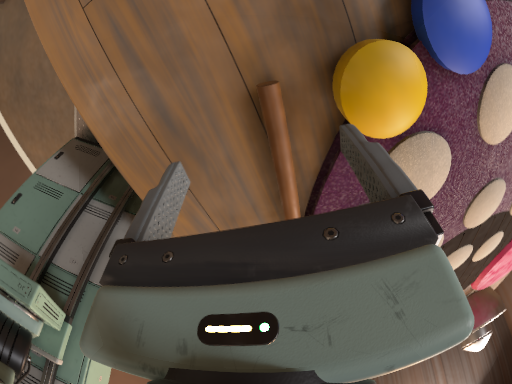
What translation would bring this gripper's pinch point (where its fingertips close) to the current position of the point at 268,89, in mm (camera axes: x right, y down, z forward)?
(11, -82, 69)

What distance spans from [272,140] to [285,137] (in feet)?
0.052

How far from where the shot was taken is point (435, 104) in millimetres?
219

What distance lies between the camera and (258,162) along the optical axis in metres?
0.306

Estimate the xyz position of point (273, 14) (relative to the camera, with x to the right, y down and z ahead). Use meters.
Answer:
(0.019, -0.188, 0.188)

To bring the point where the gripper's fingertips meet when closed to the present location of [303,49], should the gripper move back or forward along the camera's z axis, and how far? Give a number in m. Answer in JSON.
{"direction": "forward", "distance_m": 0.061}

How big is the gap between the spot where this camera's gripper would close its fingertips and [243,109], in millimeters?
132

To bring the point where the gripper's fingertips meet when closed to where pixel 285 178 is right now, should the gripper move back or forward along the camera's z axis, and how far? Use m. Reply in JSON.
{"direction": "forward", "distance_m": 0.141}

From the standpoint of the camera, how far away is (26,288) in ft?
0.720

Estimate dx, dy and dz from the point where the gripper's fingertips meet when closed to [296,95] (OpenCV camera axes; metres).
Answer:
(0.045, -0.088, 0.096)

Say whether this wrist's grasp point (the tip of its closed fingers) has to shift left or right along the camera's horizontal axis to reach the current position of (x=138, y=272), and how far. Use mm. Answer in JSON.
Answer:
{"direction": "left", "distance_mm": 41}

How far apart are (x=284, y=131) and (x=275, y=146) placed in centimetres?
2.2

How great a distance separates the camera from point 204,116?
0.865ft

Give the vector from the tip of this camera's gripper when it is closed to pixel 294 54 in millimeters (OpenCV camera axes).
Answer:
(40, -127, 65)

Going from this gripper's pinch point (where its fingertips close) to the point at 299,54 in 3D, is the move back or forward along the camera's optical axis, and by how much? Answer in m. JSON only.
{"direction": "forward", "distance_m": 0.065}

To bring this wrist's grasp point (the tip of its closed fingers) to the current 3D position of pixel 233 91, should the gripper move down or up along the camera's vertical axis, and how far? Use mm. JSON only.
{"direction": "up", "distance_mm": 92}

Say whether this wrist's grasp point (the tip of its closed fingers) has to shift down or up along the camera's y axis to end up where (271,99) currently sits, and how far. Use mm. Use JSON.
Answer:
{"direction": "up", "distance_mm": 73}

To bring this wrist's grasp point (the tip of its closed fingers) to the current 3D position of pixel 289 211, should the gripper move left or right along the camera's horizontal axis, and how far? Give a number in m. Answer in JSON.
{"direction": "right", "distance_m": 0.047}

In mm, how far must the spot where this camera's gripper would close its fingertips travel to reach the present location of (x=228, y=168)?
167

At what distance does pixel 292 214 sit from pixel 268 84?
18.9 cm
